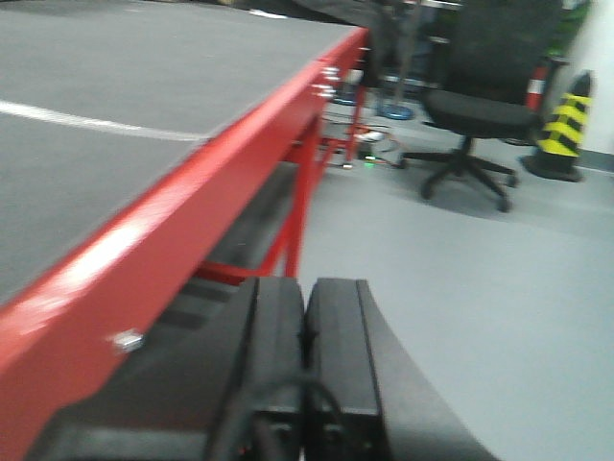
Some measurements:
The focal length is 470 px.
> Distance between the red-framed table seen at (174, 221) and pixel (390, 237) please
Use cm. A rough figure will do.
172 cm.
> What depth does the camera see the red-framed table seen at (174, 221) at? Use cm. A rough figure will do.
41 cm.
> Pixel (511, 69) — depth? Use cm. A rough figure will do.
231 cm.
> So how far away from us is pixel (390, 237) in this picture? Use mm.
2050 mm.
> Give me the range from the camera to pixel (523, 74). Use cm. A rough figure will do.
230 cm.
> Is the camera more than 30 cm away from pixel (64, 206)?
Yes.
